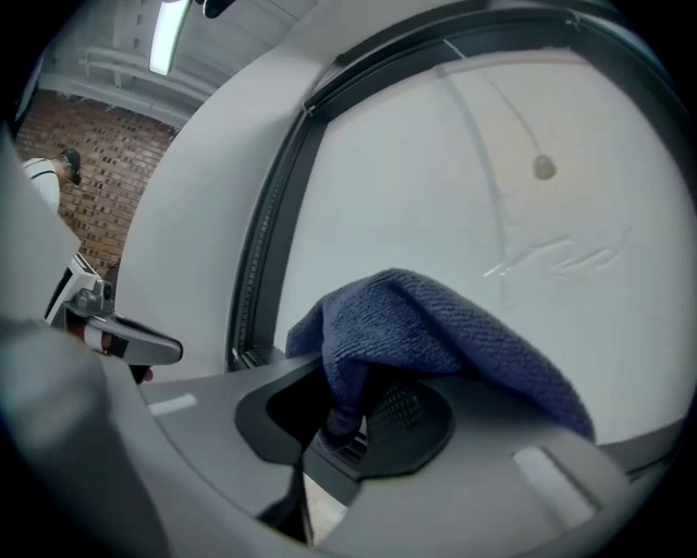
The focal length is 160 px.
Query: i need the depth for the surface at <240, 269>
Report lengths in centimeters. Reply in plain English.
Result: 35.0 cm.
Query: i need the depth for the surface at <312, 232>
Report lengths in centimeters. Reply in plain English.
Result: 34.8 cm.
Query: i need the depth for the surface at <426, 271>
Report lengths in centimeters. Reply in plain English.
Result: 18.2 cm.
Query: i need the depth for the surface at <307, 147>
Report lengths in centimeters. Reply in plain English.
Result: 40.9 cm.
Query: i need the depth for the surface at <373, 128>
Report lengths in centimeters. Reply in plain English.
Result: 30.0 cm.
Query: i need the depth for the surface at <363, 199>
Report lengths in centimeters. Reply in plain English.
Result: 27.2 cm.
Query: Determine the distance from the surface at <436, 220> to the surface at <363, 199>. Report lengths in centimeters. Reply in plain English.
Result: Around 13.6 cm, point to point.
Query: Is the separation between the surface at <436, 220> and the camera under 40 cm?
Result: yes
